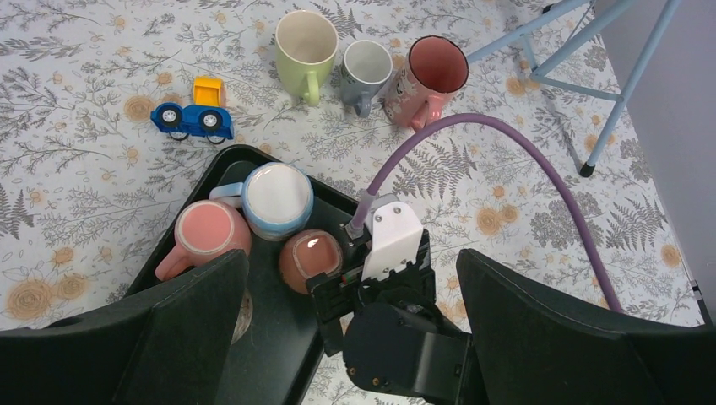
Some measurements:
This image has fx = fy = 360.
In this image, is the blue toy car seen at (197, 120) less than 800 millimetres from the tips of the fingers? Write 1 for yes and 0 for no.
1
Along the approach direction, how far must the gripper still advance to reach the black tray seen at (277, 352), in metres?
0.071 metres
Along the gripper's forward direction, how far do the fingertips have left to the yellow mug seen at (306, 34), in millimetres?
415 millimetres
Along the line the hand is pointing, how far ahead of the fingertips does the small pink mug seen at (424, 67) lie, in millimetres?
405 millimetres
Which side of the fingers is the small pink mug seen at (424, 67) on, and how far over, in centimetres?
Right 9.4 centimetres
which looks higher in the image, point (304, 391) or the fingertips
The fingertips
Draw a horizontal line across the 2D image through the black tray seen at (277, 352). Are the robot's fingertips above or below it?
Above
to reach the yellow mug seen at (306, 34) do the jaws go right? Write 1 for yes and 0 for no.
0
